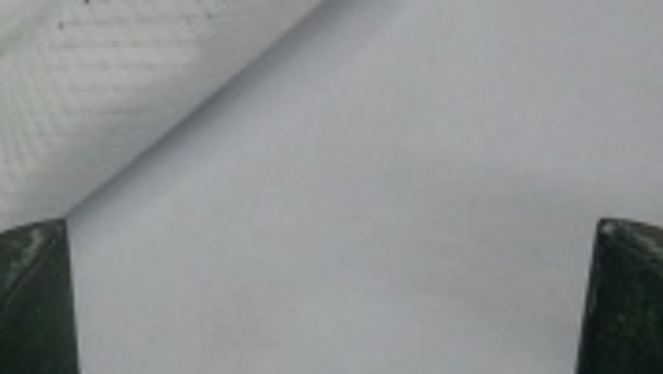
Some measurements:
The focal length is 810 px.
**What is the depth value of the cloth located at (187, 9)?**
0.228 m.

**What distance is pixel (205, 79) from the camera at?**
0.234 m.

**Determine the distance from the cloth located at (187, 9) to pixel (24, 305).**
0.159 m.

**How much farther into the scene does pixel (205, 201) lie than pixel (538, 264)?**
0.074 m.

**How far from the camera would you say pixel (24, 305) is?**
0.082 m.

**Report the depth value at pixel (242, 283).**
0.192 m.

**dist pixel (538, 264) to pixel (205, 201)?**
0.103 m.

